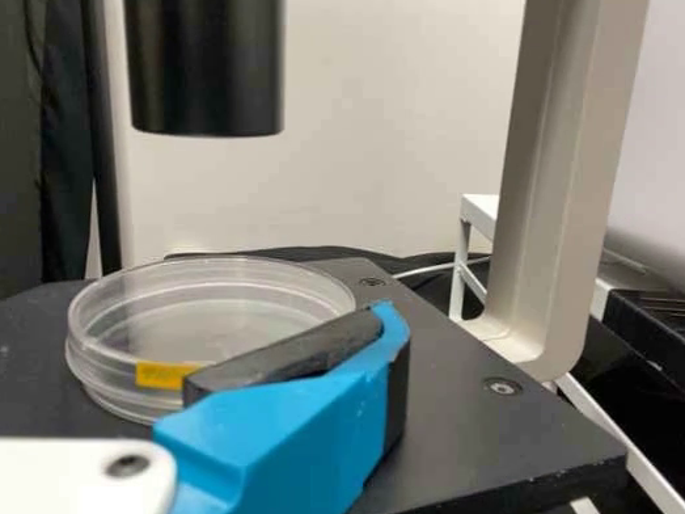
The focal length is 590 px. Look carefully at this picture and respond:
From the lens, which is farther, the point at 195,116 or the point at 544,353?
the point at 544,353

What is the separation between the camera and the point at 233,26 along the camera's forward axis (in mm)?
143

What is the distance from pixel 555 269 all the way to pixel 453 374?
0.062m

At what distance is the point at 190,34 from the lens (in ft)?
0.466

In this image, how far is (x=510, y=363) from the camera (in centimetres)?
20.8

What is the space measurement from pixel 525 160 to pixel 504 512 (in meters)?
0.137

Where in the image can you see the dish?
(207, 315)

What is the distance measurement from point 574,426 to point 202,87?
14.0cm

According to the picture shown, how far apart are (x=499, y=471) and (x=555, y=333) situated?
3.56 inches

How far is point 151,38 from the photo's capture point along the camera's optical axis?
0.474 feet

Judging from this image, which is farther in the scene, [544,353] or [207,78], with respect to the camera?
[544,353]

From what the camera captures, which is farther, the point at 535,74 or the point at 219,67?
the point at 535,74

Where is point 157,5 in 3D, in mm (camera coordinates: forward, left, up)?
(141, 44, 60)

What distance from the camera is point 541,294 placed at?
0.232 meters

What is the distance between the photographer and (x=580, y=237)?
8.85 inches

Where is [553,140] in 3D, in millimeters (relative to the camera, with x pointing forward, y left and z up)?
(225, -79, 44)

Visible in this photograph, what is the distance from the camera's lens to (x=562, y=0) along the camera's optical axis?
0.218m

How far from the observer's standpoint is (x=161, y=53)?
0.474 ft
